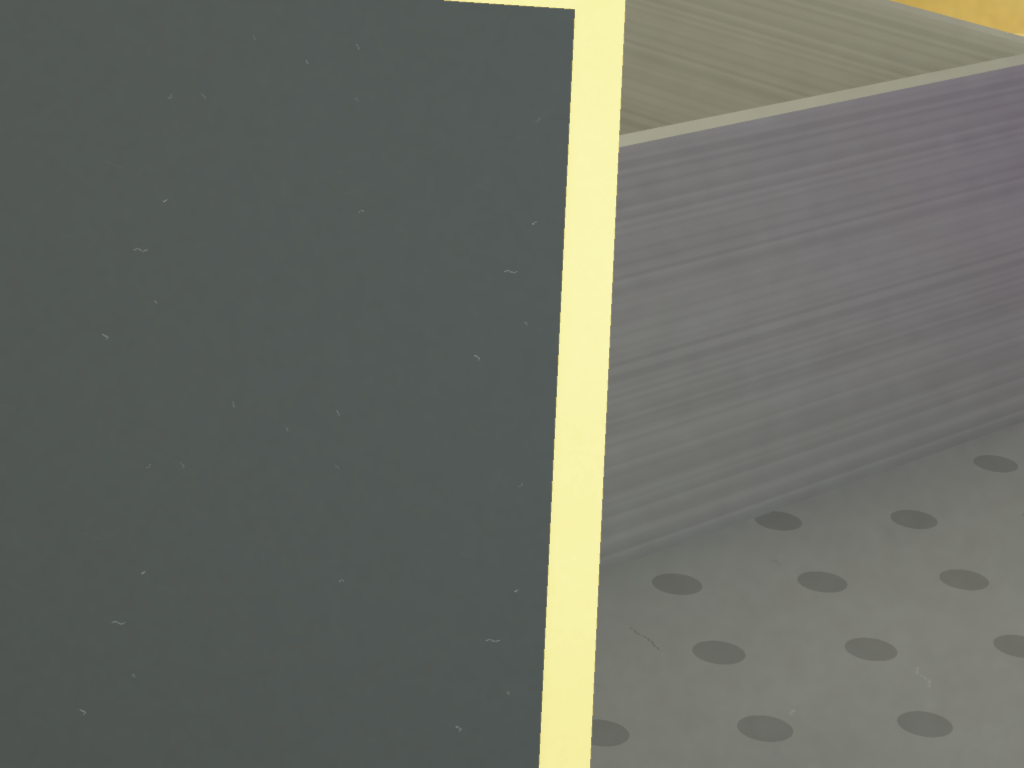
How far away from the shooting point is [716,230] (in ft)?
2.437

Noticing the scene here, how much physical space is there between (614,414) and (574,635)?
24.5 cm

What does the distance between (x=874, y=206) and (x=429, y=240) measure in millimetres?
318

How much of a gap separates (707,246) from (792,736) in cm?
14.0

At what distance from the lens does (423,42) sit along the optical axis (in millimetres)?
499

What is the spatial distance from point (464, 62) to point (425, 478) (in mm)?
74

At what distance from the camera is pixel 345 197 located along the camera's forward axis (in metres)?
0.496

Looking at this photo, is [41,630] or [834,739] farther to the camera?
[834,739]

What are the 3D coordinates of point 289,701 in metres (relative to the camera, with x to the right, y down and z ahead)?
(-0.039, 0.055, 0.489)

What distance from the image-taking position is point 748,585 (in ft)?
2.468

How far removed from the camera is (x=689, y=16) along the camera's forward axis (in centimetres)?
94.2

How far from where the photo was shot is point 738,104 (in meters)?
0.934

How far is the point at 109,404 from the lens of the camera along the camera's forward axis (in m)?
0.490

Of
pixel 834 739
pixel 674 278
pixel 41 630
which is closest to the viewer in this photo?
pixel 41 630

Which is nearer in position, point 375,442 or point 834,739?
point 375,442

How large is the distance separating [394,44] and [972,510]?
365 millimetres

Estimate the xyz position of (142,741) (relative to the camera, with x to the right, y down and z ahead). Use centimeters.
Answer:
(-6.4, 6.2, 48.6)

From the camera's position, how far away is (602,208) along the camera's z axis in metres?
0.500

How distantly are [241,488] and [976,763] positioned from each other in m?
0.248

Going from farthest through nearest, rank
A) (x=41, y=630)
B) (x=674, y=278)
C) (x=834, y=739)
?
(x=674, y=278) → (x=834, y=739) → (x=41, y=630)

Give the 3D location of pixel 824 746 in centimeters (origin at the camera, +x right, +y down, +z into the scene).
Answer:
(7.5, 8.6, 66.9)

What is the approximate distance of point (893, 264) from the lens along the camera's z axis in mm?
807
